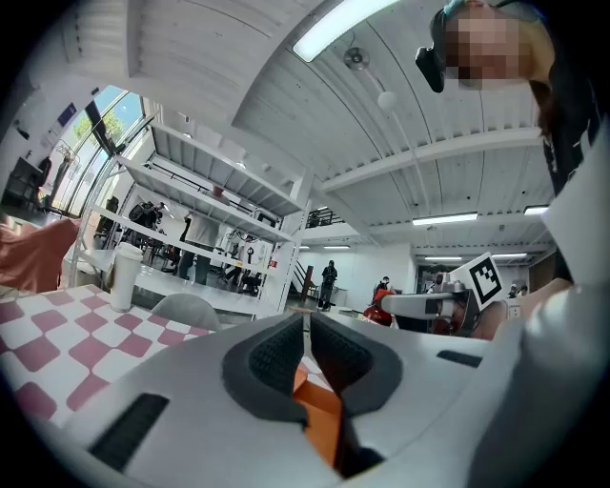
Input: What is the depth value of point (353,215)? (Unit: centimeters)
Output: 332.8 centimeters
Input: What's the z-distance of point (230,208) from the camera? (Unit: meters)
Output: 1.166 meters
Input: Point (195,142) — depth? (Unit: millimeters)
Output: 929 millimeters
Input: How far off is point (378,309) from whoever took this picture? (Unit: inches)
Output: 7.0 inches
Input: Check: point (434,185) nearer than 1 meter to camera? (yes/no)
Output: No
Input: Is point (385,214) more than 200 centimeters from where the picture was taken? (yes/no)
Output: Yes
